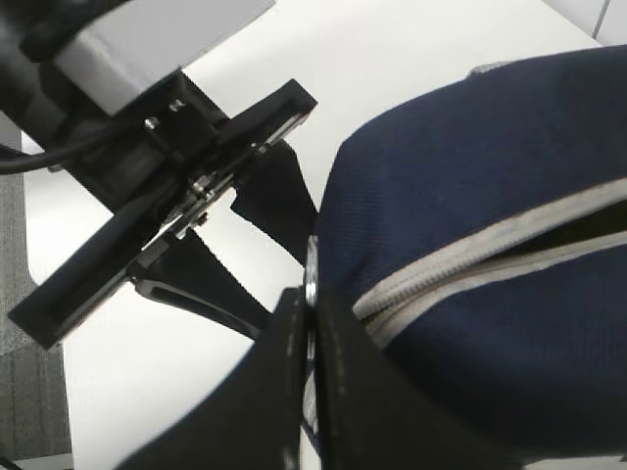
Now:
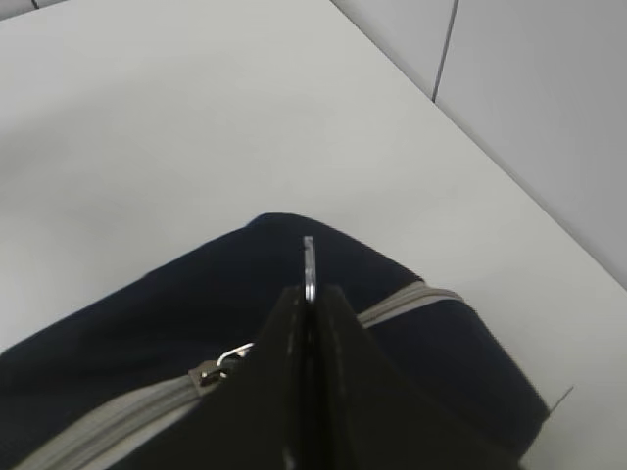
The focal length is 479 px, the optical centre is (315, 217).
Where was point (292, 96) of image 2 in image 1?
[458, 50]
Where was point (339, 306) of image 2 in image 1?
on the gripper
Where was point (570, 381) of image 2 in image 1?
out of view
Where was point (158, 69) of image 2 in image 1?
[327, 31]
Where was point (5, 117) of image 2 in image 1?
[201, 76]
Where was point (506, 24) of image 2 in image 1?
out of view
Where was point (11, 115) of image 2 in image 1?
[206, 73]
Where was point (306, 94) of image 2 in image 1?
[472, 47]
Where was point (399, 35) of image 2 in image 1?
out of view
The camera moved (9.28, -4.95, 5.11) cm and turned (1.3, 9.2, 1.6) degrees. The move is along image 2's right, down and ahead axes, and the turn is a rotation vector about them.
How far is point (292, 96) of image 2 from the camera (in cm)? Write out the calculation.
Match in image 1: (458, 50)
Lens distortion: small
Corrected for the turn = (458, 50) rotated by (-1.3, -9.2, -1.6) degrees = (372, 65)
Shift in x = 372 - 292 = 80 px
Pixels from centre = 372 - 315 = 57 px
Depth = (focal length · move right - pixels from centre · move ahead) / shift = (479 · 9.28 - 57 · 5.11) / 80 = (4445.12 - 291.27) / 80 = 4153.85 / 80 = 51.9 cm
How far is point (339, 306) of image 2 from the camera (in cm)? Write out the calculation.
Match in image 1: it moves with the camera, so can't triangulate
Depth by eye ≈ 10.3 cm
